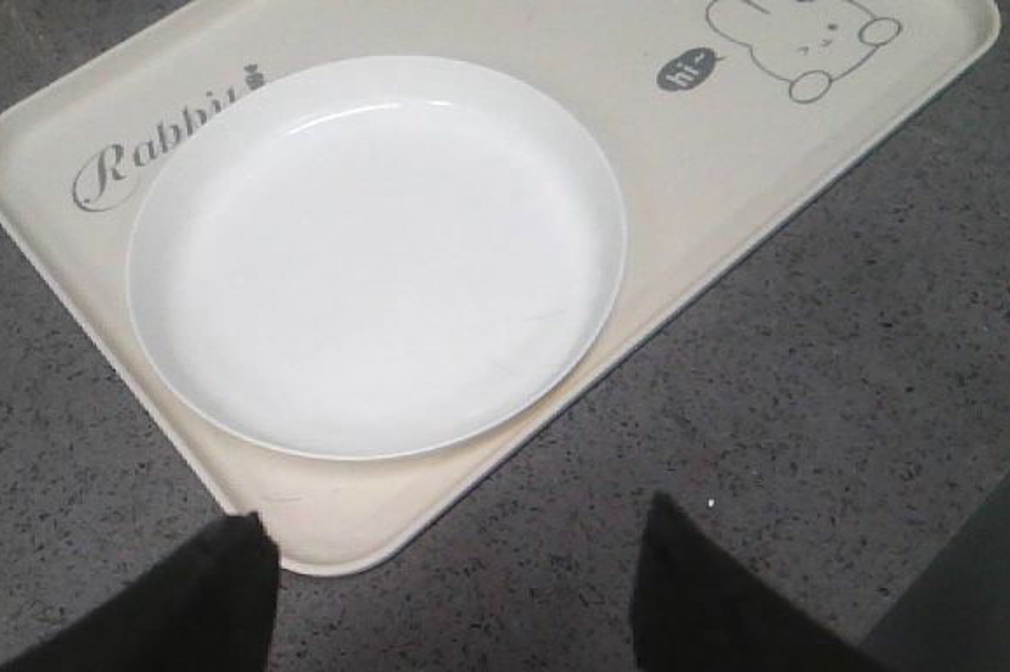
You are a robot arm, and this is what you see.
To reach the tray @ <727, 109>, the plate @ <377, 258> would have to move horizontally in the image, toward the right.
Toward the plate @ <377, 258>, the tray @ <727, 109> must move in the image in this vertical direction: down.
